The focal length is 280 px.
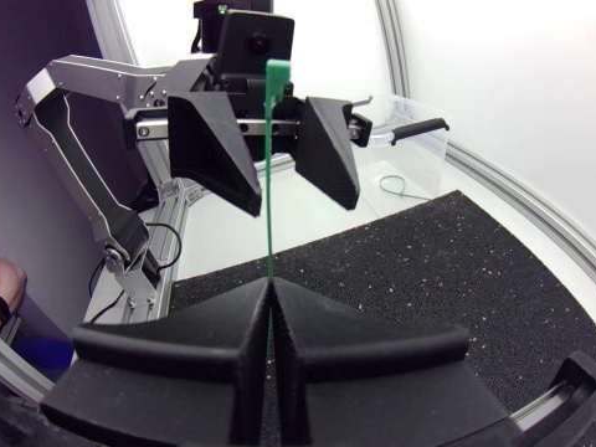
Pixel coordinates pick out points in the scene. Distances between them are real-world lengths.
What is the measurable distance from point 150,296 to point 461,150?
2.416ft

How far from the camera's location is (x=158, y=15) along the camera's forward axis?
19.75 inches

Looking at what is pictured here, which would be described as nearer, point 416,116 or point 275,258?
point 275,258

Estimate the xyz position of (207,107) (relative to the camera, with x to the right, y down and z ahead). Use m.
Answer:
(-0.042, -0.055, 0.121)

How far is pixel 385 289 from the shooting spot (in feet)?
1.23

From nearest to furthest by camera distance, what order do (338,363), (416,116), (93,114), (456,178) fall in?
(338,363) < (416,116) < (456,178) < (93,114)

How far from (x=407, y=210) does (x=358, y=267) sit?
0.17 m

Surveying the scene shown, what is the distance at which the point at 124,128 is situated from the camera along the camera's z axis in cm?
13.3

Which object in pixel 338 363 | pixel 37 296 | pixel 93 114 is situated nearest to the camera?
pixel 338 363

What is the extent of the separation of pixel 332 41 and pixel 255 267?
24.59 inches

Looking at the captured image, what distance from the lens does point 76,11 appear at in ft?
4.40

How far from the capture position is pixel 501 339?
26.0cm

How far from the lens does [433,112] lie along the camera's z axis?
0.46 metres

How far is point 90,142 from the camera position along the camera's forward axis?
1.76m

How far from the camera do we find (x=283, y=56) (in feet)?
0.53

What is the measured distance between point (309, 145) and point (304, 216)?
1.395ft

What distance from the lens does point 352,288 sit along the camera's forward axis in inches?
15.47

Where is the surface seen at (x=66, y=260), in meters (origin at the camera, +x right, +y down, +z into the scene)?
(-1.417, 0.251, 1.302)

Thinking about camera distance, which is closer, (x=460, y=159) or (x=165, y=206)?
(x=460, y=159)

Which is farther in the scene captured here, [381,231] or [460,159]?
[460,159]

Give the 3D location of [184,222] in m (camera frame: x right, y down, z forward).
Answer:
(-0.278, 0.000, 0.654)

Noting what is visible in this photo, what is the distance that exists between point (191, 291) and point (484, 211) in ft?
1.79

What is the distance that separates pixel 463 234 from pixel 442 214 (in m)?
0.06
